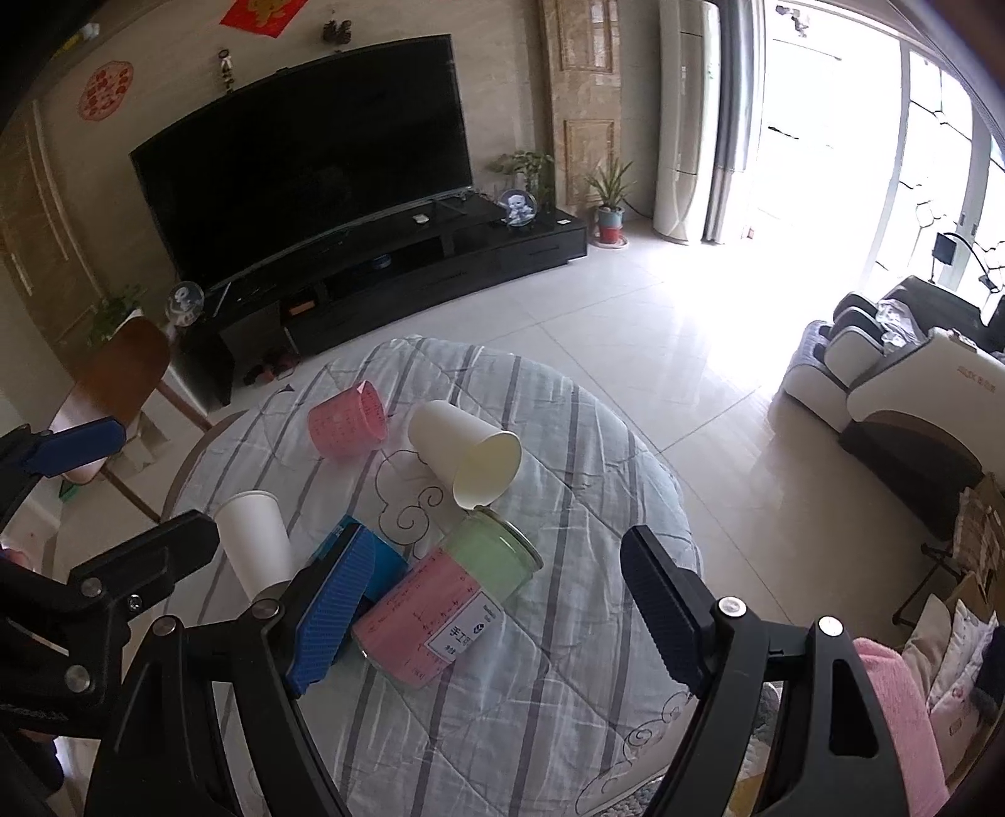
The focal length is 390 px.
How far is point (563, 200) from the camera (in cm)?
191.0
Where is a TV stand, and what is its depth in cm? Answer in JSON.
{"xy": [368, 276], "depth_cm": 153.9}
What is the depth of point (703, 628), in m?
0.067
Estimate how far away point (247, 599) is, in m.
0.283
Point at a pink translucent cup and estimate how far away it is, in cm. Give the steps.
Pixel: (347, 423)
Edges: (334, 396), (363, 453)
Span in pixels = sqrt((363 - 334)^2 + (453 - 396)^2) = 64 px
Actual span ≈ 6.1 cm
Distance = focal length * actual span / span in pixels = 390 * 6.1 / 64 = 37.2 cm
